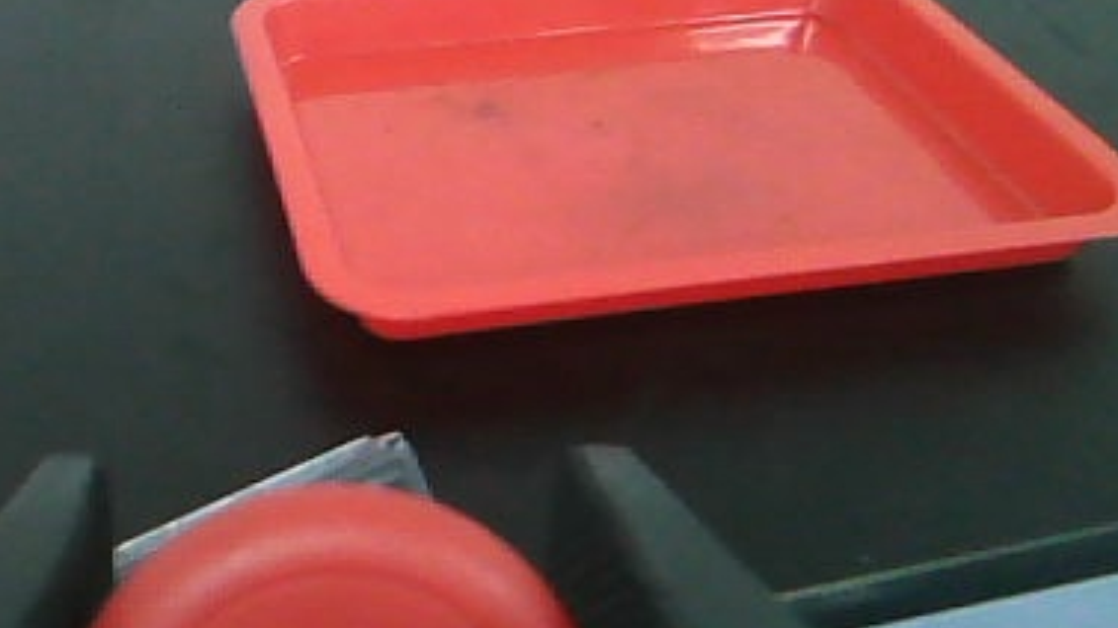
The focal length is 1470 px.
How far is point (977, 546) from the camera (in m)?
0.46
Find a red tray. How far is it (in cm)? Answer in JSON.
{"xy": [511, 146], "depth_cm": 64.4}
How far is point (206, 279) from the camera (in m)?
0.57
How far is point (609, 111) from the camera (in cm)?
67.3
